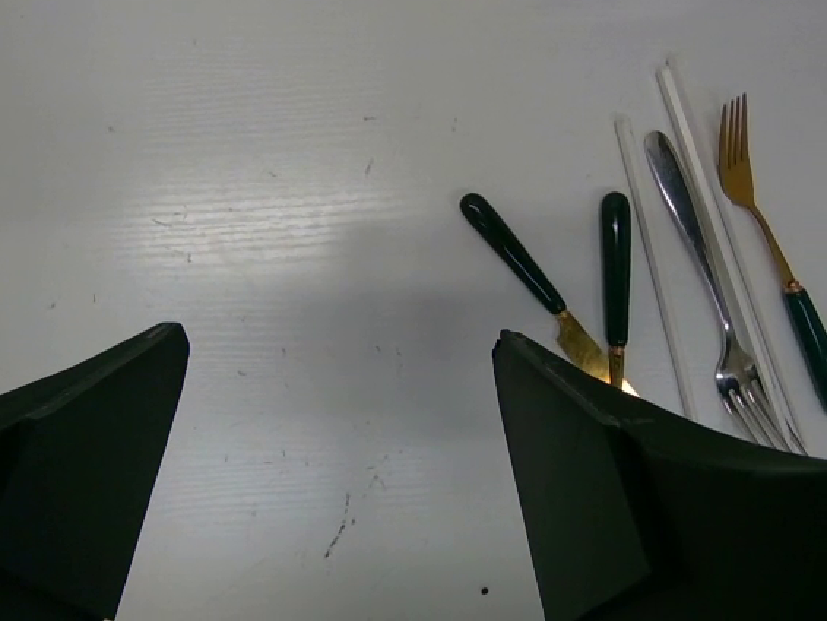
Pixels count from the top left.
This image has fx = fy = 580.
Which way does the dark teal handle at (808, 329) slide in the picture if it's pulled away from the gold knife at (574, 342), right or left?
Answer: Right.
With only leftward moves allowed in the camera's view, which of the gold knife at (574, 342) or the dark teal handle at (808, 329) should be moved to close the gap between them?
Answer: The dark teal handle.
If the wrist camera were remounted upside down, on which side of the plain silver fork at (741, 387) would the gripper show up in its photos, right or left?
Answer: Right.
